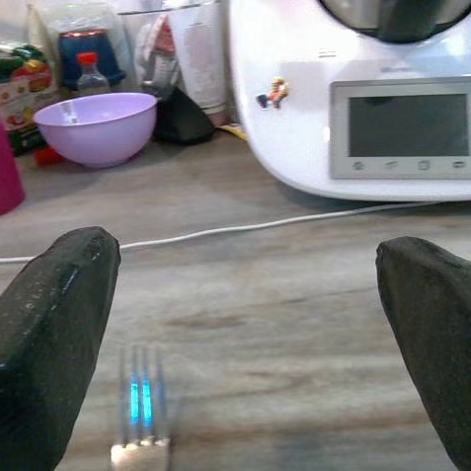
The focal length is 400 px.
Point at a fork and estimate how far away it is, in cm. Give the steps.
Pixel: (140, 451)
Endpoints: (118, 409), (165, 409)
Apparent size = 165 - 118 = 47 px
Physical size ~ 2.2 cm
Distance = focal length * physical size / apparent size = 400 * 2.2 / 47 = 18.7 cm
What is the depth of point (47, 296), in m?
0.066
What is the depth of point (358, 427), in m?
0.174
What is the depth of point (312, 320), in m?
0.232
